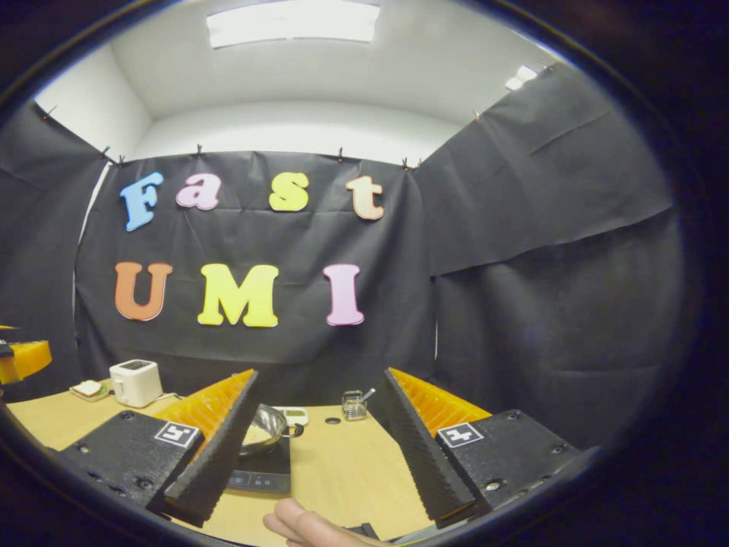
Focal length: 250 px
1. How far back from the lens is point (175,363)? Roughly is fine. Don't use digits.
Seventy-six centimetres.
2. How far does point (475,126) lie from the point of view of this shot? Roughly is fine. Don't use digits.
Eighty-six centimetres.
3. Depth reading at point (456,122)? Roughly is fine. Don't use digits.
Two hundred forty centimetres.
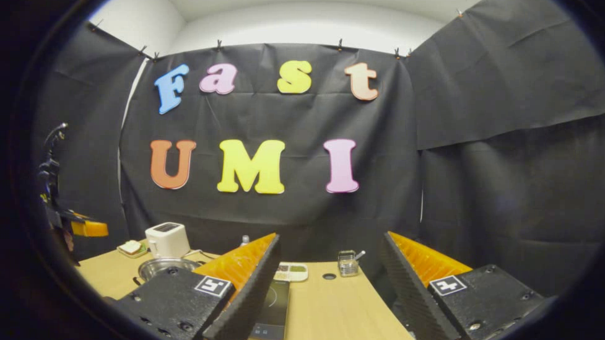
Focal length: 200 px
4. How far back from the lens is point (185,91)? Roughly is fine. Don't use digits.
One hundred five centimetres.
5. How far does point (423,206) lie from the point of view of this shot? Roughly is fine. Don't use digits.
Ninety centimetres.
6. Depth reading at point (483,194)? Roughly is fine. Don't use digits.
Fifty-two centimetres.
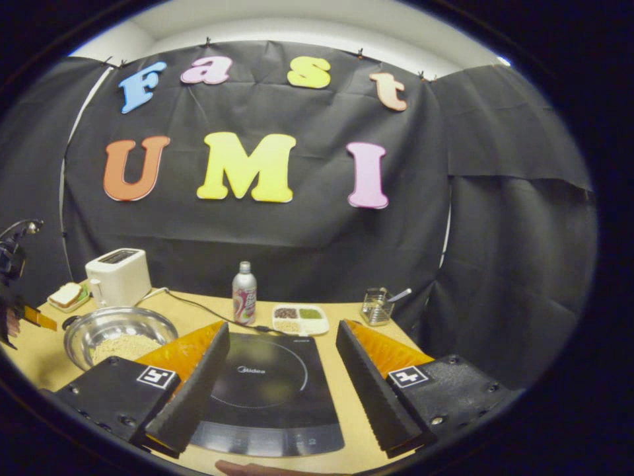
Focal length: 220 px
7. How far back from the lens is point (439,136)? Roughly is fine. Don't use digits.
Eighty-four centimetres.
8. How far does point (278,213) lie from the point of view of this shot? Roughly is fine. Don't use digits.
Seventy-eight centimetres.
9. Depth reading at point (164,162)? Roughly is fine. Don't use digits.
Sixty-two centimetres.
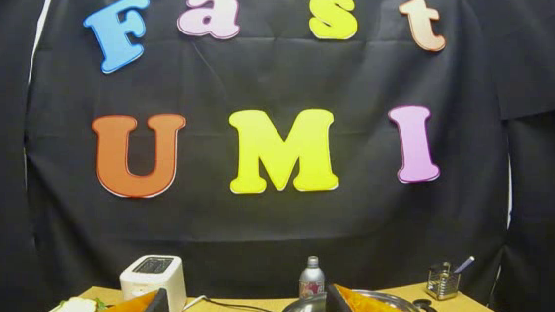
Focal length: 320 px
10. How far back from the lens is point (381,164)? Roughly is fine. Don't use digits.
Ninety-eight centimetres.
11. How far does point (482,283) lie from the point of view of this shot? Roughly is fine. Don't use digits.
Eighty-eight centimetres.
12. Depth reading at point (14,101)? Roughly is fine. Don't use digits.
Seventy-six centimetres.
